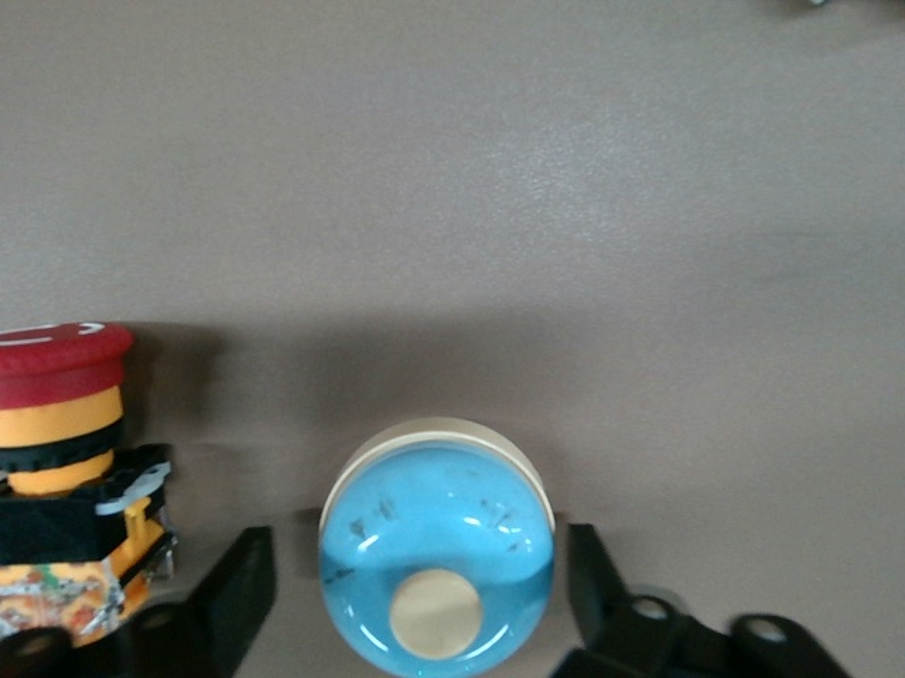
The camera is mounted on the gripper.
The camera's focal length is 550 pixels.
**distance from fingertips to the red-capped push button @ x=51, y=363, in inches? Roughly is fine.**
Roughly 4 inches.

